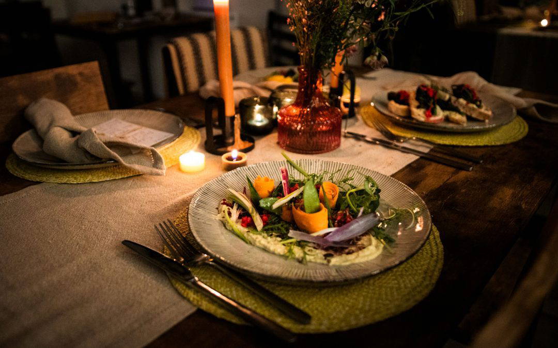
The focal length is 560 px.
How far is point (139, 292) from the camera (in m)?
0.61
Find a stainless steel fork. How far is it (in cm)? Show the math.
Location: (202, 258)
Endpoints: (154, 226), (309, 320)
Apparent size = √((309 - 154)² + (320 - 226)²) = 181 px
True size ≈ 20.3 cm
Distance from the camera = focal length × true size / apparent size = 560 × 20.3 / 181 = 62.8 cm
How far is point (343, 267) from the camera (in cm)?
60.4
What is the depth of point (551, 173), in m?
0.89
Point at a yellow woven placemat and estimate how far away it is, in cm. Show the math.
Location: (330, 298)
Endpoints: (179, 292), (435, 283)
Apparent size = √((435 - 179)² + (292 - 283)²) = 256 px
True size ≈ 27.3 cm
Distance from the camera = focal length × true size / apparent size = 560 × 27.3 / 256 = 59.7 cm
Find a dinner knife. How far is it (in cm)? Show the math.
Location: (209, 292)
Endpoints: (122, 242), (294, 340)
Apparent size = √((294 - 122)² + (340 - 242)²) = 198 px
True size ≈ 21.0 cm
Distance from the camera = focal length × true size / apparent size = 560 × 21.0 / 198 = 59.4 cm
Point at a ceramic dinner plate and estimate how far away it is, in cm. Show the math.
Location: (292, 268)
Endpoints: (189, 224), (429, 229)
Apparent size = √((429 - 189)² + (229 - 224)²) = 240 px
True size ≈ 27.6 cm
Distance from the camera = focal length × true size / apparent size = 560 × 27.6 / 240 = 64.4 cm
